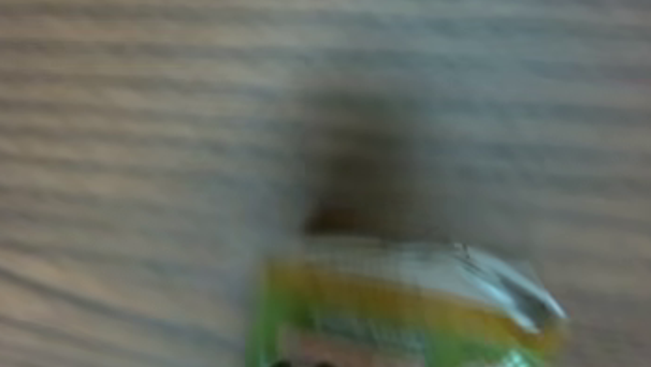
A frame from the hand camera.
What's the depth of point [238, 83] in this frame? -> 14.6 centimetres
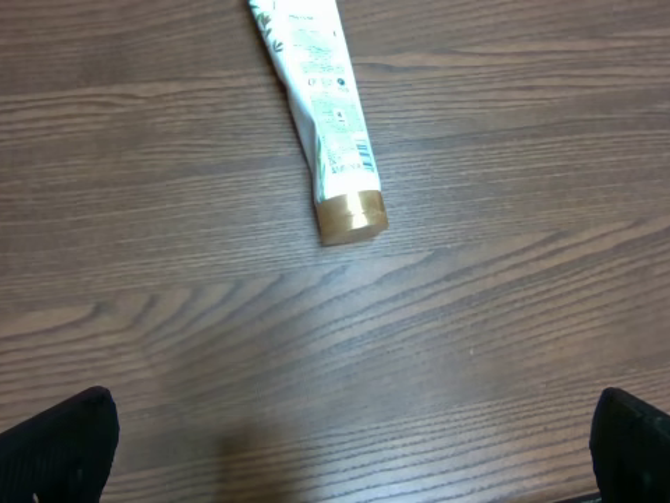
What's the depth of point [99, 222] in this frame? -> 33.7 centimetres
